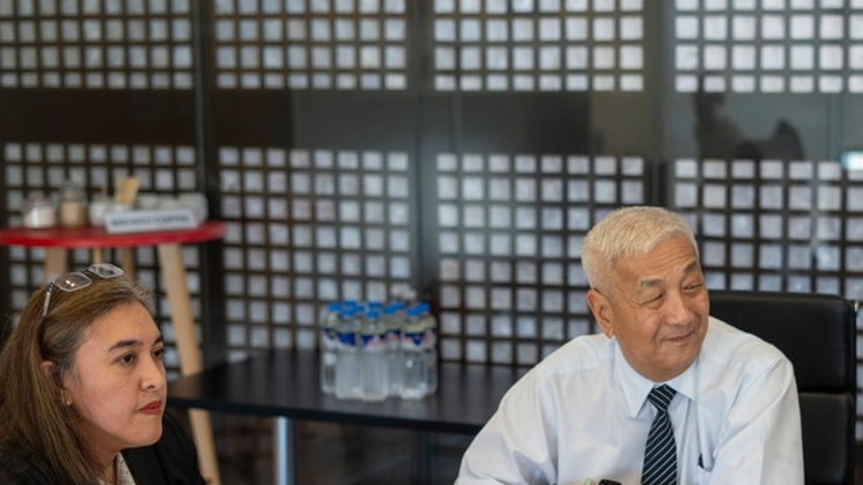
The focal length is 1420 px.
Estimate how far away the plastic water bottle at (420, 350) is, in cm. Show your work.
Edge pixels: (417, 302), (420, 398)
Actual span: about 28.4 cm
Span in pixels = sqrt((420 - 417)^2 + (398 - 302)^2) = 96 px
Distance = focal length * actual span / span in pixels = 1420 * 28.4 / 96 = 420.1 cm
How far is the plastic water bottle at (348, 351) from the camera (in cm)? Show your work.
Edge pixels: (347, 301), (348, 399)
Actual span: about 27.8 cm
Span in pixels = sqrt((348 - 347)^2 + (399 - 301)^2) = 98 px
Distance = focal length * actual span / span in pixels = 1420 * 27.8 / 98 = 402.8 cm
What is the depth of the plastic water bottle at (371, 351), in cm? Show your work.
Edge pixels: (371, 302), (375, 401)
Actual span: about 28.5 cm
Span in pixels = sqrt((375 - 371)^2 + (401 - 302)^2) = 99 px
Distance = focal length * actual span / span in pixels = 1420 * 28.5 / 99 = 408.8 cm
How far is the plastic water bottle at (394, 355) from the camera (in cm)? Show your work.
Edge pixels: (394, 301), (394, 397)
Actual span: about 27.9 cm
Span in pixels = 397 - 301 = 96 px
Distance = focal length * actual span / span in pixels = 1420 * 27.9 / 96 = 412.7 cm
